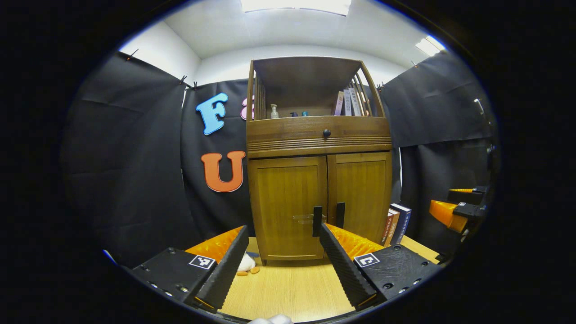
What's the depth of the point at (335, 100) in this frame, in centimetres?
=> About 67.4 cm
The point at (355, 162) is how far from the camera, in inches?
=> About 17.9 in
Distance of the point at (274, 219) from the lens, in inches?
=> About 18.5 in
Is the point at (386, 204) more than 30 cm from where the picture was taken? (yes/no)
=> Yes
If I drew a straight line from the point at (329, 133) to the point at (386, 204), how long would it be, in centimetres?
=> About 38.6 cm
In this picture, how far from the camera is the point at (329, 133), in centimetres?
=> About 44.0 cm
